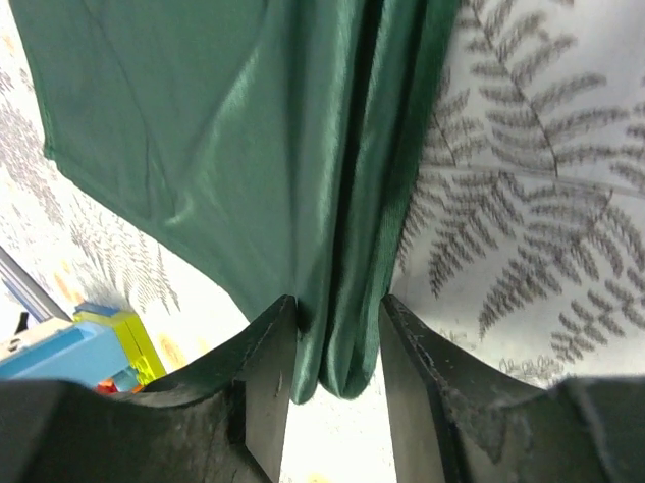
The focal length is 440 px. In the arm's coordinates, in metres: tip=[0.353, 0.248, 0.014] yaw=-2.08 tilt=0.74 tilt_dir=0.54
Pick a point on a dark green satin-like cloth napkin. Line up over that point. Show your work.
Dark green satin-like cloth napkin: at (235, 109)
Going straight down, the gripper lands at: (343, 299)
Offset right in the image ≈ -0.049 m
Offset up in the image ≈ 0.056 m
Image right, in the arm's axes = (cos(yaw), sin(yaw)) = (cos(-2.08), sin(-2.08)) = (-0.487, -0.873)
Image up, in the arm's axes = (-sin(yaw), cos(yaw)) = (0.873, -0.487)
Move = offset right × image right + offset up × image up = -0.049 × (-0.487, -0.873) + 0.056 × (0.873, -0.487) = (0.073, 0.016) m
Target = tip + move = (0.353, 0.248) + (0.073, 0.016) = (0.426, 0.264) m
Length of the move = √(0.073² + 0.016²) = 0.075 m
Lined up before the move (within 0.02 m)? 0.075 ≥ 0.02, so no
